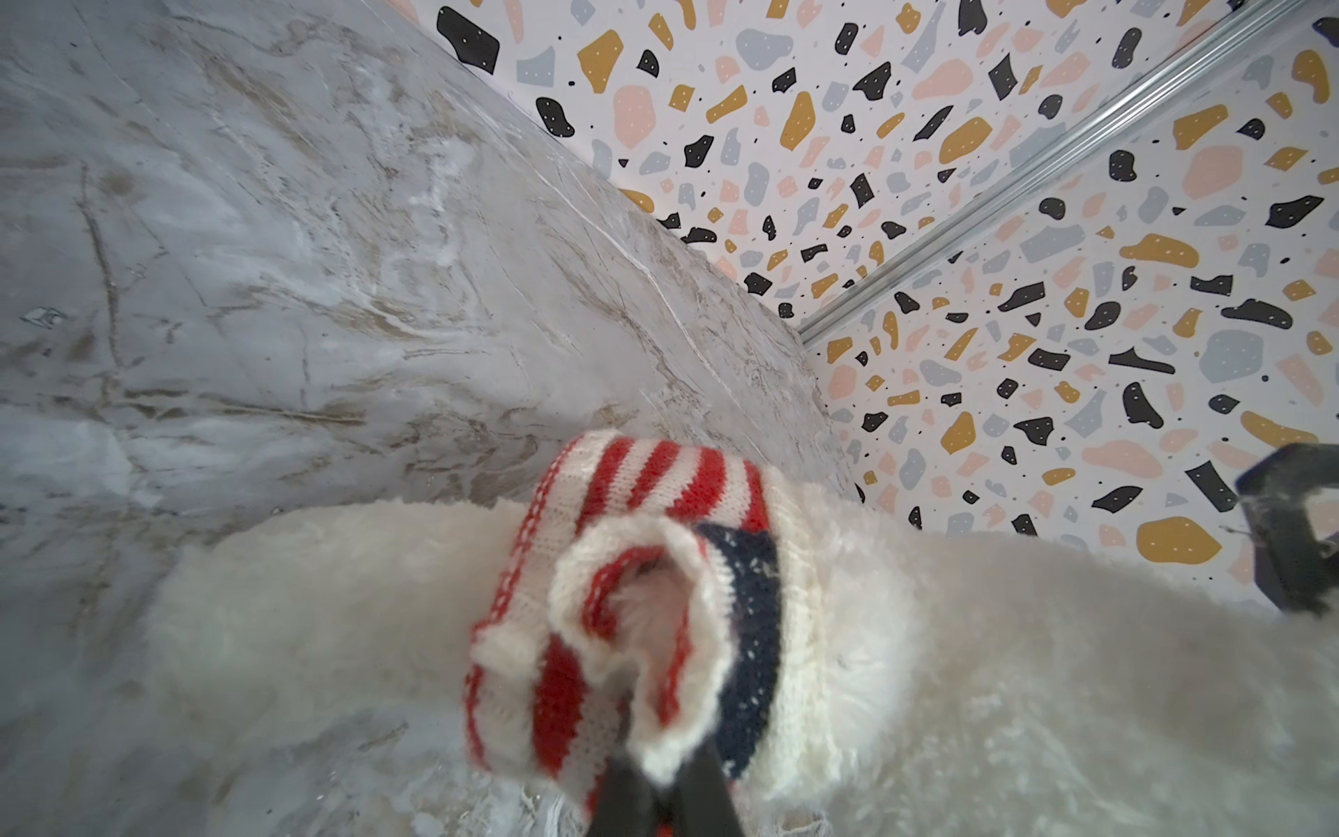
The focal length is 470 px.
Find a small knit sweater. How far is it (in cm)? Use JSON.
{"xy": [690, 664], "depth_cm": 8.6}
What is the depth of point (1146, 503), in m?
0.579
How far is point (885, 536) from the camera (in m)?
0.129
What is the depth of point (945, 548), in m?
0.126
